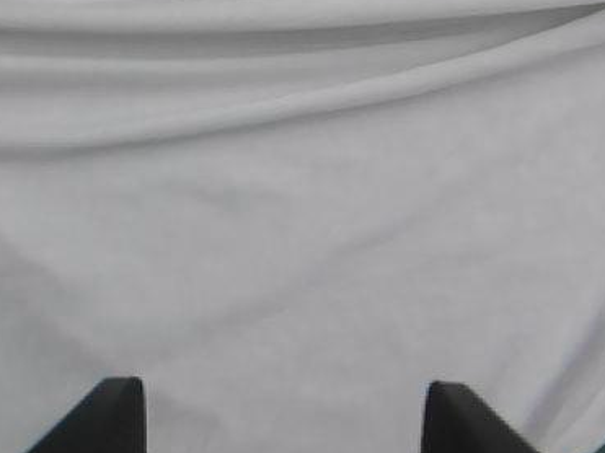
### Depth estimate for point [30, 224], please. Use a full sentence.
Point [30, 224] appears at a camera distance of 12.9 in.

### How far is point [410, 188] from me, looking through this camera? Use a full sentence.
The camera is separated from point [410, 188] by 12.9 in.

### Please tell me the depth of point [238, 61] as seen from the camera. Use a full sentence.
In camera coordinates, point [238, 61] has a depth of 13.2 in.

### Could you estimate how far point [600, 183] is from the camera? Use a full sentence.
The distance from the camera to point [600, 183] is 12.7 in.

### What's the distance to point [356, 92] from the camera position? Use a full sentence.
Seen from the camera, point [356, 92] lies at a depth of 13.1 in.

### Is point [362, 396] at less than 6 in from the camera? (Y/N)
N.

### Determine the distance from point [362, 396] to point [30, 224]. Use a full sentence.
Point [362, 396] and point [30, 224] are 6.0 in apart.

